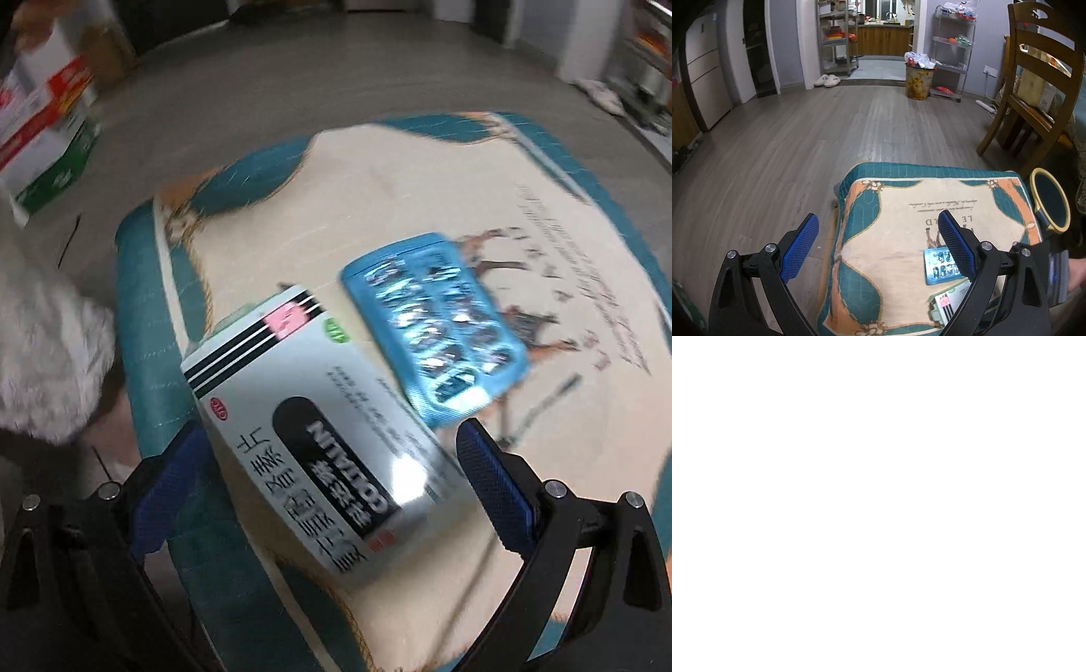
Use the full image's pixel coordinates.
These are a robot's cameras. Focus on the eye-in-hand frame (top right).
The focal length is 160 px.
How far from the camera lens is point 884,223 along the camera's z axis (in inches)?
11.53

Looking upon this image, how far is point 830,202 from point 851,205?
29.3cm

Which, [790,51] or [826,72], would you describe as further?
[826,72]

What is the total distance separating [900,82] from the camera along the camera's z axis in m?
1.536

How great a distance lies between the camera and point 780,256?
63mm

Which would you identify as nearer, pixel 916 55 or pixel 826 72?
pixel 916 55

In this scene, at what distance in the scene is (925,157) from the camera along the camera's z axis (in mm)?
755

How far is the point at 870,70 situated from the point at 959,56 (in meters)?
1.313

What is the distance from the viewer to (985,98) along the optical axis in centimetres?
132.1

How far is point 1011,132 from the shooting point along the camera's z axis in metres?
0.738

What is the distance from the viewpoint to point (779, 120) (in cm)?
100.8

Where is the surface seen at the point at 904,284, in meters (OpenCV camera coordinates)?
(0.042, 0.191, 0.214)

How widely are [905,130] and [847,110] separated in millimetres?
454

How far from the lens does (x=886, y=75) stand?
174.5 cm

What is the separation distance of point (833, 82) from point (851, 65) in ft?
1.599

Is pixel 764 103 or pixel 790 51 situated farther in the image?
pixel 764 103

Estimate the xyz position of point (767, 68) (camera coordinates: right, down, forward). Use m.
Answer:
(-1.677, -1.532, 1.562)
